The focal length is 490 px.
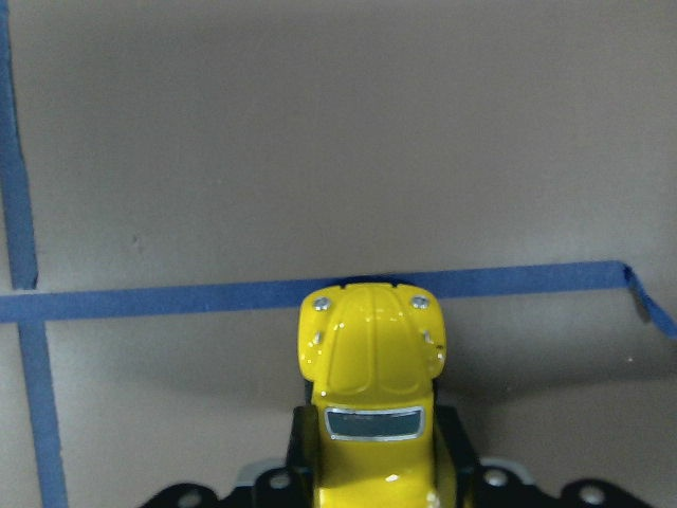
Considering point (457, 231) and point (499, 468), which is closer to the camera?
point (499, 468)

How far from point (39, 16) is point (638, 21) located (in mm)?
208

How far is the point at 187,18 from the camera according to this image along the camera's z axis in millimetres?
170

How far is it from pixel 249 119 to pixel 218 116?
11 mm

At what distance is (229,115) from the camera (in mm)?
173

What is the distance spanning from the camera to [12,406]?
184 mm

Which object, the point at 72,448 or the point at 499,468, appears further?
the point at 72,448

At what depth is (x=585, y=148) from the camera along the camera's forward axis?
17.2 cm

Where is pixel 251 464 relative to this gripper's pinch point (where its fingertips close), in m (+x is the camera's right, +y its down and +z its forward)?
(-0.047, 0.021, 0.025)

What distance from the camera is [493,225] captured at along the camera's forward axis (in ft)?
0.57

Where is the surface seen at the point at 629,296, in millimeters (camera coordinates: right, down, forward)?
(104, 16, 177)

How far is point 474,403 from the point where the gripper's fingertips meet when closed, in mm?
43

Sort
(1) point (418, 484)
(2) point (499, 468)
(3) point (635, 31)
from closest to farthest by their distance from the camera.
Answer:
(2) point (499, 468) < (1) point (418, 484) < (3) point (635, 31)

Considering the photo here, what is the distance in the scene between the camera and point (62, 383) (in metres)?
0.18

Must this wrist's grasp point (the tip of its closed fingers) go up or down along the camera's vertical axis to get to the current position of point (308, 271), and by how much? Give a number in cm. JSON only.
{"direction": "up", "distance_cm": 5.2}

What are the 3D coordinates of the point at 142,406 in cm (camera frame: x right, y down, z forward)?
(-7.5, 5.8, 18.4)

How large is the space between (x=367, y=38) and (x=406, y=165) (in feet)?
0.15

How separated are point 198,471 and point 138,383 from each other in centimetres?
4.1

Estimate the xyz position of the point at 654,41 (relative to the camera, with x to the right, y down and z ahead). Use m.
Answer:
(0.108, -0.073, 0.168)

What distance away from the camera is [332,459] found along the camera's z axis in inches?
5.55

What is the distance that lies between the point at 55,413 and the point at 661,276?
0.23m

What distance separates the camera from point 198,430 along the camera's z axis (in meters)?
0.18

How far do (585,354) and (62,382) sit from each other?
19.4 centimetres

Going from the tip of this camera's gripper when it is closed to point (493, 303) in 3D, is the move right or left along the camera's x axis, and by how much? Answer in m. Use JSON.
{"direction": "right", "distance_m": 0.043}

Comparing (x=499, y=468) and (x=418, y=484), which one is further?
(x=418, y=484)

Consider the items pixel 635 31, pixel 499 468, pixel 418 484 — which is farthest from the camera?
pixel 635 31

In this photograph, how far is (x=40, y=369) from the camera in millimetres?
182
